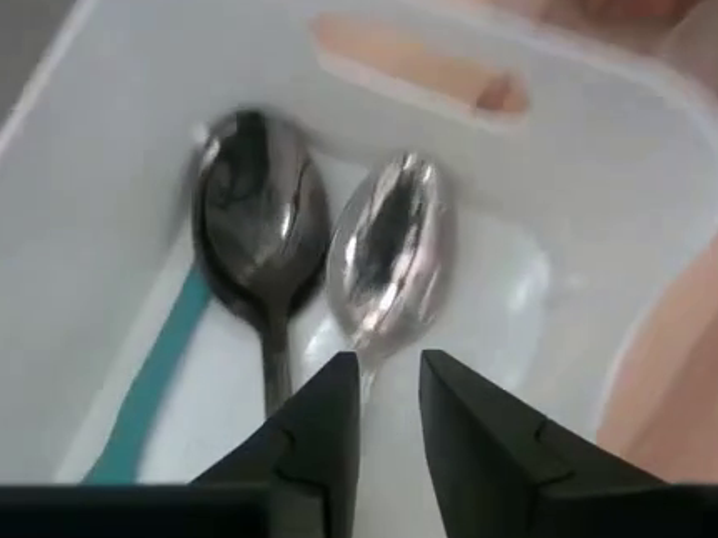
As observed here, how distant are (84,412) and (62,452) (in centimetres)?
1.3

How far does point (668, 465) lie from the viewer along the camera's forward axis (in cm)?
16.5

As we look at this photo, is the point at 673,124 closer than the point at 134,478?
Yes

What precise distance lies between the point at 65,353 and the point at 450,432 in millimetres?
116

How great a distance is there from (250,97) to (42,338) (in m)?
0.091

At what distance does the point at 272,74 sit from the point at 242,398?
0.323 feet

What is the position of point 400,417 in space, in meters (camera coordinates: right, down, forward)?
(0.013, 0.046, 0.168)

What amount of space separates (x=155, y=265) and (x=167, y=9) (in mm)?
77

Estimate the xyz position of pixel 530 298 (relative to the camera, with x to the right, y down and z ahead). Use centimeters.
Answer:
(5.5, 1.0, 17.6)

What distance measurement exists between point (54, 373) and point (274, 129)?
97mm

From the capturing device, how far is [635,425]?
16.9 cm

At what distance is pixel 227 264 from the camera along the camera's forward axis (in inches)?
6.59

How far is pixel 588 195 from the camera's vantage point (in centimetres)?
14.6

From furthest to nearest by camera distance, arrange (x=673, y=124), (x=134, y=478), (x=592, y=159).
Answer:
(x=134, y=478) > (x=592, y=159) > (x=673, y=124)

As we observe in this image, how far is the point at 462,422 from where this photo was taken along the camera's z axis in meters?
0.079

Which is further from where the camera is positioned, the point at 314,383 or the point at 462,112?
the point at 462,112

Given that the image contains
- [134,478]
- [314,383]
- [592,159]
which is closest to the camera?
[314,383]

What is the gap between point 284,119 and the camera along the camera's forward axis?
6.84 inches

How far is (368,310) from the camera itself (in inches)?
6.46

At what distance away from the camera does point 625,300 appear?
0.574 ft

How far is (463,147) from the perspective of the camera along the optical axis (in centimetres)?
15.3

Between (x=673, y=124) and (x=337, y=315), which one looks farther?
(x=337, y=315)

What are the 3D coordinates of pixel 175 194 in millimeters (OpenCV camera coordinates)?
(-59, -24, 172)
